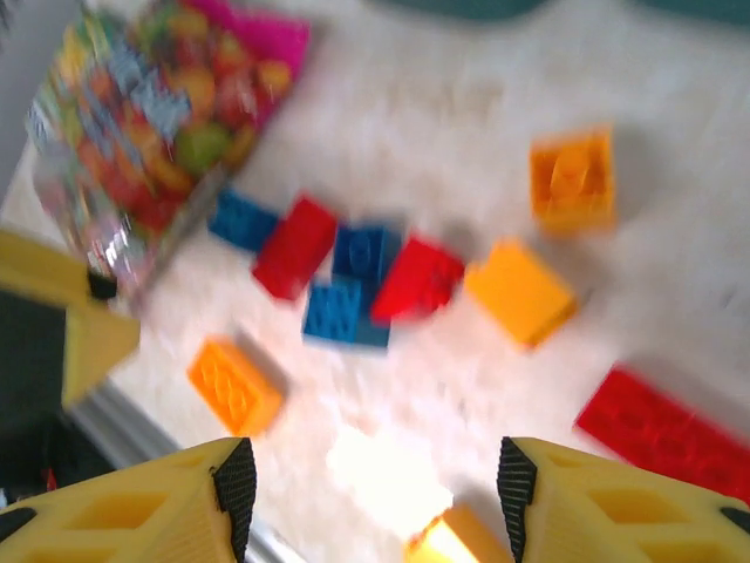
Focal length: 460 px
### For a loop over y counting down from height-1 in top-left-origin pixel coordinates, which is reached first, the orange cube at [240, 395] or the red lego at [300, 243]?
the orange cube

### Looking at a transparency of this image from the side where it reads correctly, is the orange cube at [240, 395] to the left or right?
left

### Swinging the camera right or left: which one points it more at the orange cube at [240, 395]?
left

